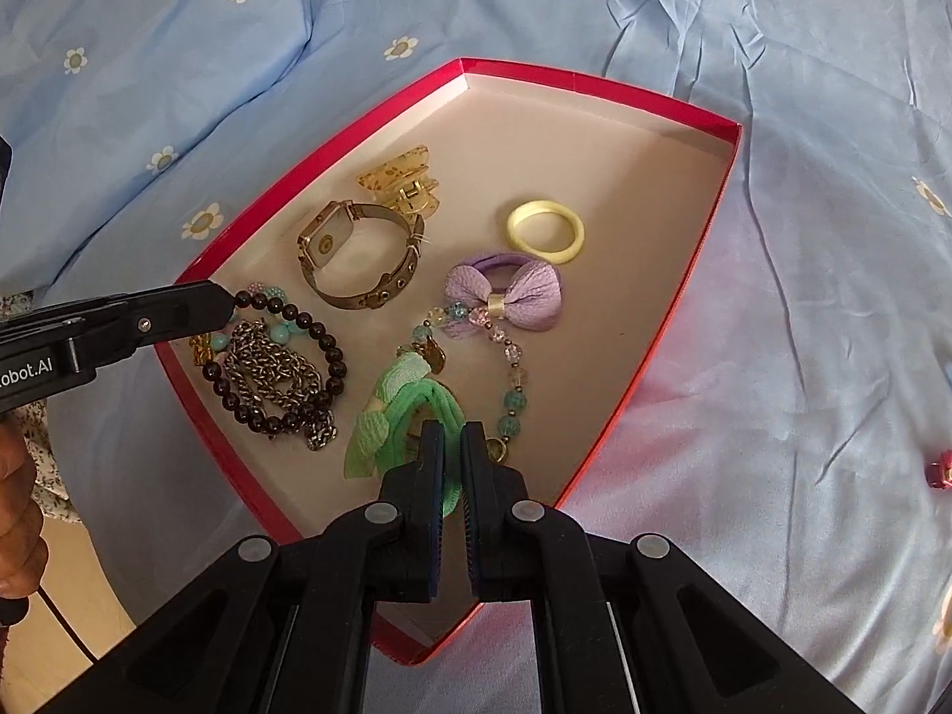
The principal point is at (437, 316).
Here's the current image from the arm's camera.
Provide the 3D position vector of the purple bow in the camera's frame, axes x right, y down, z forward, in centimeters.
(3.1, -0.9, 15.1)

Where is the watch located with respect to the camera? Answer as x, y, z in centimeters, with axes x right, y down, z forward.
(-6.2, -4.4, 19.4)

